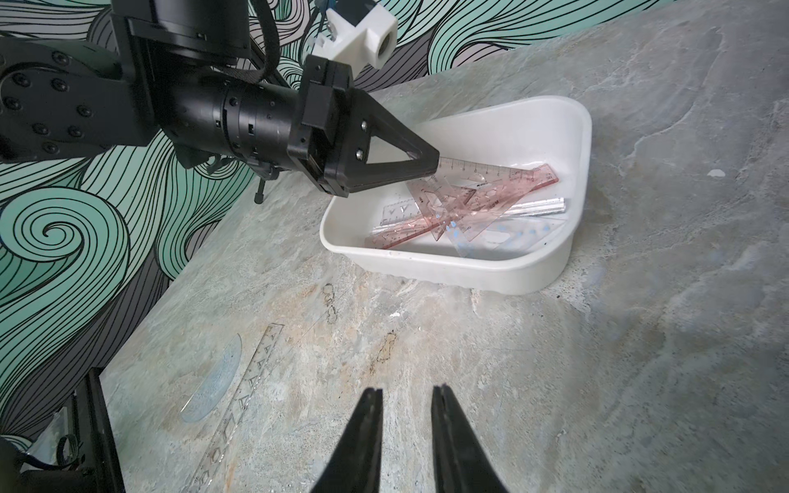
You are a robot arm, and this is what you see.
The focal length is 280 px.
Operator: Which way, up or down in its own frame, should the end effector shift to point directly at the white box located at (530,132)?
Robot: Up.
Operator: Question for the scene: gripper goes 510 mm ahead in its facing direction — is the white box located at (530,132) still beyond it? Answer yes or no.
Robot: No.
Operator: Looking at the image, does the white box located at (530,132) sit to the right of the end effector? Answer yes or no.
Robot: Yes.
